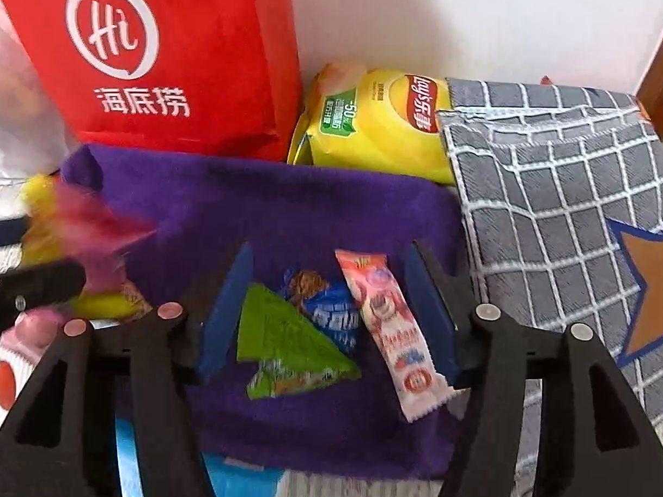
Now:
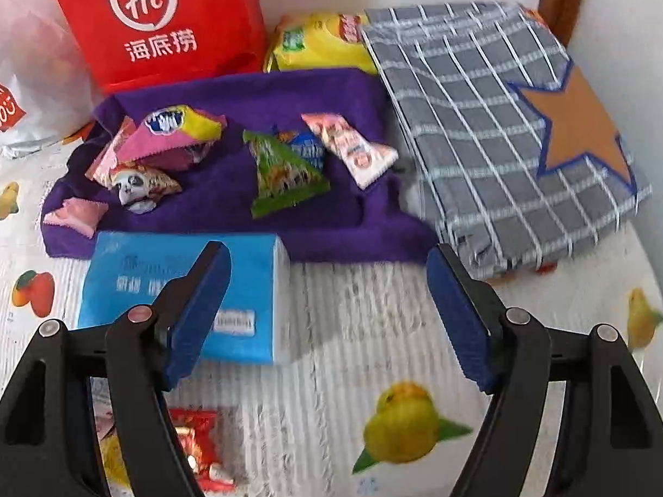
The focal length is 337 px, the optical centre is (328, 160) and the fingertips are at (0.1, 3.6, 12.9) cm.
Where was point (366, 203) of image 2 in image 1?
[411, 430]
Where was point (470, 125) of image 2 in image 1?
[564, 299]
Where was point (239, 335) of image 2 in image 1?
out of view
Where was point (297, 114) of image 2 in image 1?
[330, 245]
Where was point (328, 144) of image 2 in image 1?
[370, 325]
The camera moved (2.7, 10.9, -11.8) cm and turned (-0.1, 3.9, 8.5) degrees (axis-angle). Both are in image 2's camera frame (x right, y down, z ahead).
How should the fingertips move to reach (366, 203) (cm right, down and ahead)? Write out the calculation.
Same point in image 1: (411, 430)
Lens distortion: too large to triangulate
Depth ≈ 26.3 cm
Right of the camera = (x - centre x) × depth / focal length = (366 - 328) × 26.3 / 337 = 3.0 cm
Down from the camera = (y - centre y) × depth / focal length = (203 - 160) × 26.3 / 337 = 3.4 cm
From the fingertips = (right, down, depth) - fingertips = (3.0, 3.4, 26.3) - (0.1, 3.6, 12.9) = (2.9, -0.2, 13.4) cm
If I closed now, would that point be between the fingertips? no
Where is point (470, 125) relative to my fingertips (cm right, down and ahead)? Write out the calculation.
Same point in image 1: (564, 299)
Lens distortion: too large to triangulate
Depth ≈ 31.1 cm
Right of the camera ≈ 14.1 cm
Down from the camera ≈ -3.5 cm
From the fingertips = (right, down, depth) - fingertips = (14.1, -3.5, 31.1) - (0.1, 3.6, 12.9) = (14.0, -7.1, 18.2) cm
If I closed now, would that point be between the fingertips? no
